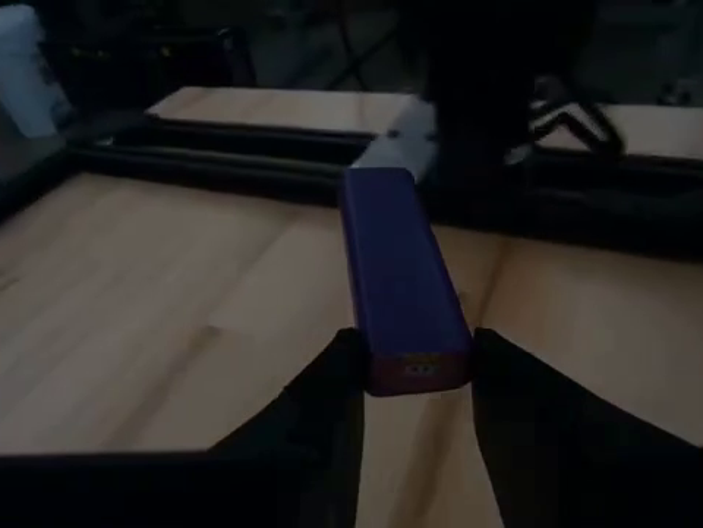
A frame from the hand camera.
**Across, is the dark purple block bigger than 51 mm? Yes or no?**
no

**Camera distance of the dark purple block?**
107 mm

